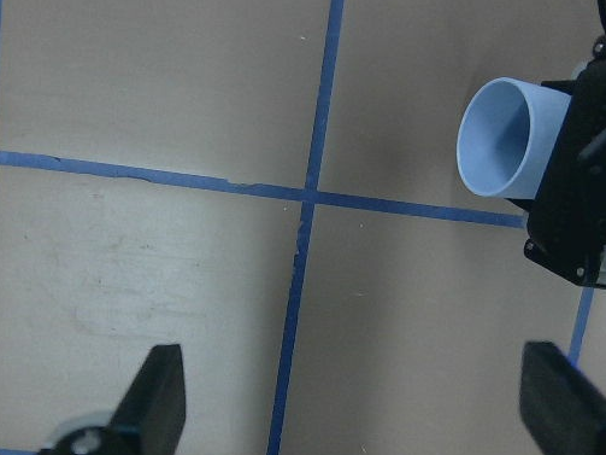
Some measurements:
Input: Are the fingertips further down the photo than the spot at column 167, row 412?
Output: no
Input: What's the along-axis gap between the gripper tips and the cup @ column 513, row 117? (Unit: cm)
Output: 22.9
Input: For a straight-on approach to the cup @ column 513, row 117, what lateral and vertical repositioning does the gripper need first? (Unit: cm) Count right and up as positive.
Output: (+11.6, +6.0)
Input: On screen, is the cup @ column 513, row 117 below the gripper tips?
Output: no
